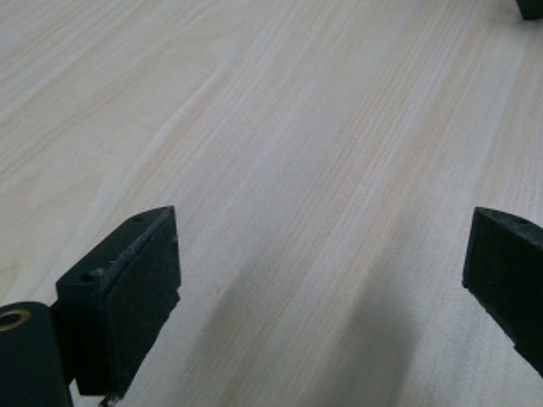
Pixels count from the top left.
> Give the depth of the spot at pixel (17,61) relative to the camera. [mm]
178 mm
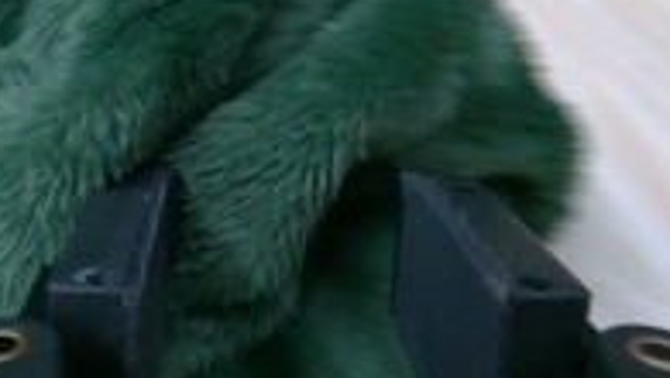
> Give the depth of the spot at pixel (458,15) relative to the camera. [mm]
127 mm
